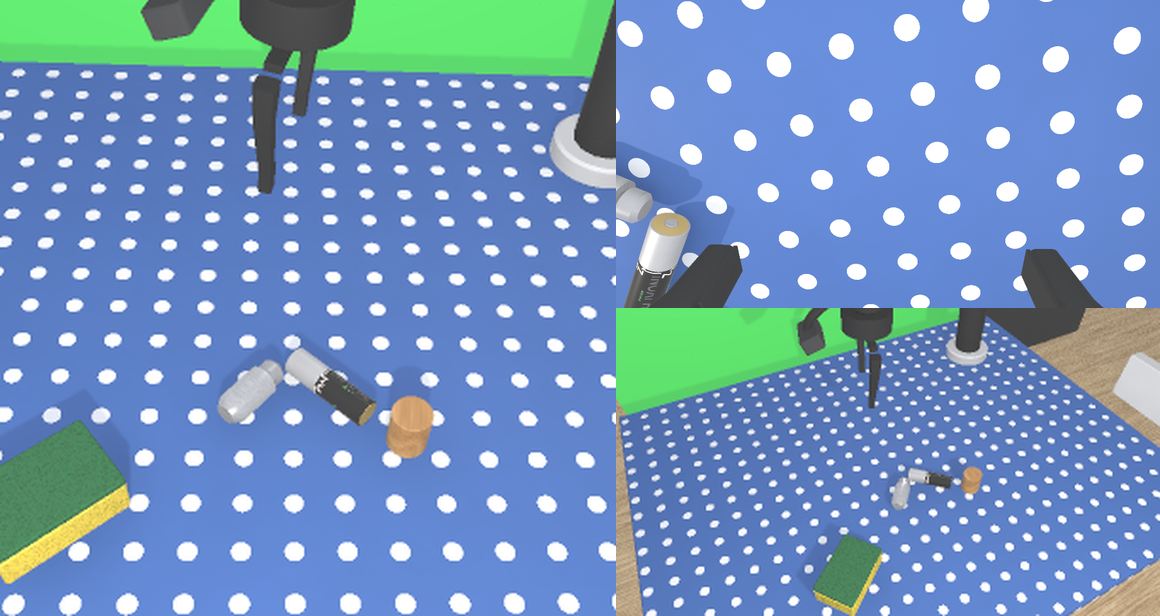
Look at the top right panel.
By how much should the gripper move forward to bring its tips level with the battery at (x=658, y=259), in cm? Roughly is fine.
8cm
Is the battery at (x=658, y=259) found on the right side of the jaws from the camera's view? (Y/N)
N
